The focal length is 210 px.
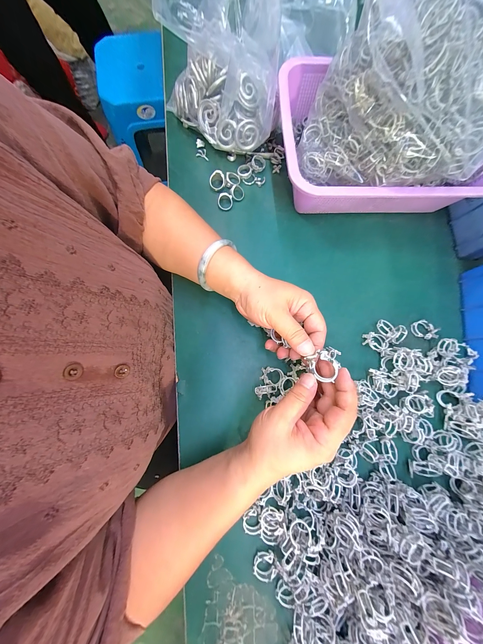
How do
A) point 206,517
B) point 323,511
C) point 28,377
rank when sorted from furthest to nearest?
point 323,511 > point 206,517 > point 28,377

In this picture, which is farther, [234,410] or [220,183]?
[220,183]

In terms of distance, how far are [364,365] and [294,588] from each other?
0.271m

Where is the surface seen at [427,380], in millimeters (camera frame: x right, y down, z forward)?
(266, 84, 302)

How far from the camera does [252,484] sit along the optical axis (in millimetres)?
190

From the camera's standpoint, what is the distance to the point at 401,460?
0.292 metres

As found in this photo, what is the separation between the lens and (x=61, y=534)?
0.467ft

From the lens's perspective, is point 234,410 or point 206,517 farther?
point 234,410

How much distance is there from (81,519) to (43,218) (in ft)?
0.727

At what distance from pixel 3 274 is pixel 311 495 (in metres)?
0.366

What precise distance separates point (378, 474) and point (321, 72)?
0.567 metres

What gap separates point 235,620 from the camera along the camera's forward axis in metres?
0.243

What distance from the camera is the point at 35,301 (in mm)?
146

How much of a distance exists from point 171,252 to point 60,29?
1.448 m

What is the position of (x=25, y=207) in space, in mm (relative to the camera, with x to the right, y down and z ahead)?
(-146, -77, 143)

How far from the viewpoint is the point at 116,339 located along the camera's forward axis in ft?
0.624

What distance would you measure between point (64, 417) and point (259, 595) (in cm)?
31.0

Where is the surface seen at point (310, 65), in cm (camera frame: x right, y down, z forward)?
(9.8, -36.5, 30.0)

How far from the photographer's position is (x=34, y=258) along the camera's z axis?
0.146 m

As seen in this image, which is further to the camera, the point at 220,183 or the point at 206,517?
the point at 220,183

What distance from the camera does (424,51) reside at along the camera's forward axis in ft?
0.608

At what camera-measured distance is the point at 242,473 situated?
195 mm

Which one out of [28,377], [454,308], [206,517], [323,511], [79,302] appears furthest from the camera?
[454,308]
